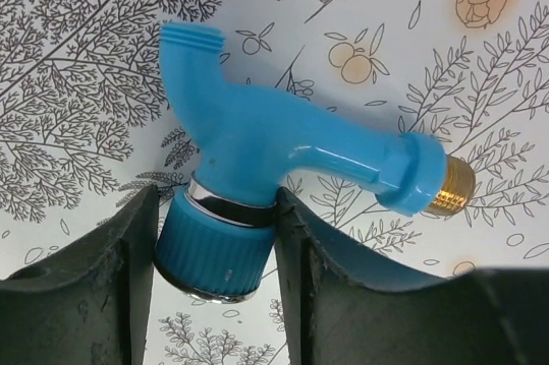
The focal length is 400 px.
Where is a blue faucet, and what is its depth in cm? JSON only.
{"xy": [256, 133], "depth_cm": 12.3}
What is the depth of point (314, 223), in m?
0.106
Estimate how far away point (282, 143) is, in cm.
12.4
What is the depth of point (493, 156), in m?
0.147
